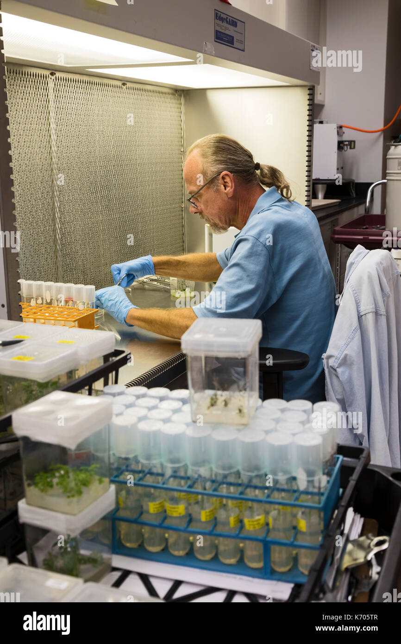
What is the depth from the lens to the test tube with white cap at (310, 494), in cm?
86.7
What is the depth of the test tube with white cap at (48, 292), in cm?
162.4
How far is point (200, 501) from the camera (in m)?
0.905
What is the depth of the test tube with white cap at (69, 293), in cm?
161.8
